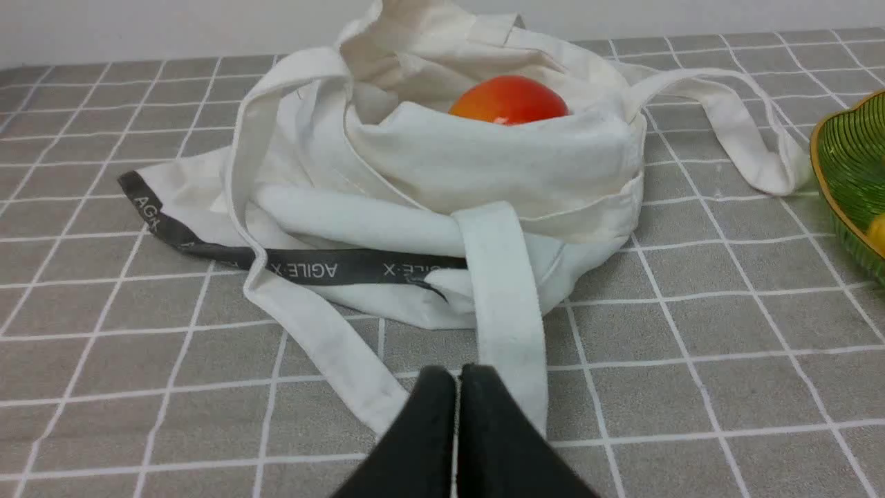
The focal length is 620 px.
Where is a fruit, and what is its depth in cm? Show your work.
Location: (508, 101)
Edges: (458, 100), (563, 100)
Size in pixels = 563 - 458 = 105 px
Real size ~ 5.8 cm
Distance from the camera = focal length * real size / size in pixels = 620 * 5.8 / 105 = 34.2 cm
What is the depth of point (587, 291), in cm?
32.1
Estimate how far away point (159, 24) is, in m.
0.51
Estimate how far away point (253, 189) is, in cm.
31.2
